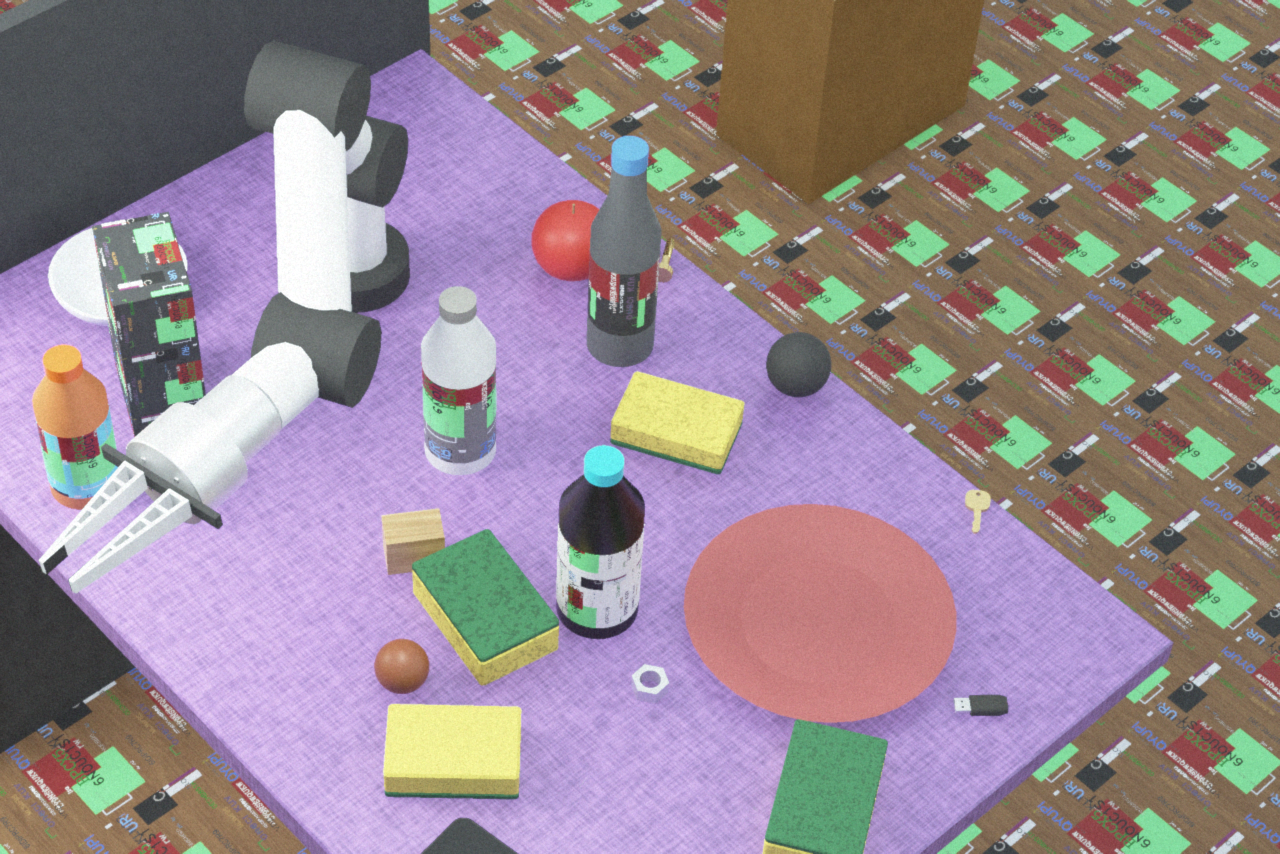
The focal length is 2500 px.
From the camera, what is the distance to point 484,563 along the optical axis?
78.63 inches

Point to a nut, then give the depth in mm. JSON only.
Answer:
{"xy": [651, 676], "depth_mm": 1971}

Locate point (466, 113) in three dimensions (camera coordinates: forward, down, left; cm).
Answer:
(240.7, -30.1, 16.7)

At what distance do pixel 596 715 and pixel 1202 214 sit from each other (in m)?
1.65

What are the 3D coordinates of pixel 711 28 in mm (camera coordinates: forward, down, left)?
(3520, -560, -101)

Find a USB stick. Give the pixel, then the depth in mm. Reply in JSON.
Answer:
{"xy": [982, 705], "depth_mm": 1961}

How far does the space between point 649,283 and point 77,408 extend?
48.9 centimetres

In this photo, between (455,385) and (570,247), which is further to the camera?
(570,247)

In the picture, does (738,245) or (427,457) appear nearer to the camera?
(427,457)

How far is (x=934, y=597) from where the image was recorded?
202.3cm

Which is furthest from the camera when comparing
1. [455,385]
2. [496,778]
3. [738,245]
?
[738,245]

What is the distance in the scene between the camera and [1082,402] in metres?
3.08

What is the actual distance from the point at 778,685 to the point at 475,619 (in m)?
0.24

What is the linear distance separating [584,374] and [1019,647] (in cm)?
45.4

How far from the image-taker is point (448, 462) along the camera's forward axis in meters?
2.10

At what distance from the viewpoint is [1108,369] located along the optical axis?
122.67 inches

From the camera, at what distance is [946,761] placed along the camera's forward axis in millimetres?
1936

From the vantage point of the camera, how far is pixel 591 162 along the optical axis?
3.33 metres

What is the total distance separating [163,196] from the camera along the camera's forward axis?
2.31 metres
